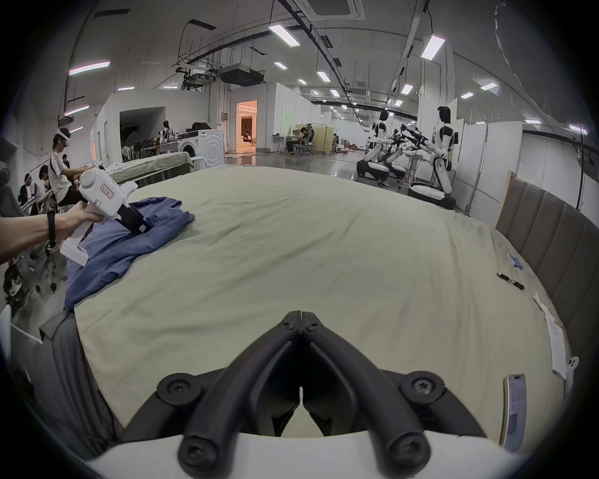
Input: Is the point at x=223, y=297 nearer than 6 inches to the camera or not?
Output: Nope
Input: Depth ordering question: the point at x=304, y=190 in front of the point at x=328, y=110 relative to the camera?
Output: Yep
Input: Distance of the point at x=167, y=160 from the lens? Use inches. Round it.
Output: 56 inches
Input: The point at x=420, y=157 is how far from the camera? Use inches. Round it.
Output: 108 inches
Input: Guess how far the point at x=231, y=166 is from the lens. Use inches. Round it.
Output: 45 inches
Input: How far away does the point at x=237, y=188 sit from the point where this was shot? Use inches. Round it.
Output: 25 inches
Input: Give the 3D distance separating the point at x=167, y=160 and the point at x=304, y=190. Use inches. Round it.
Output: 68 inches
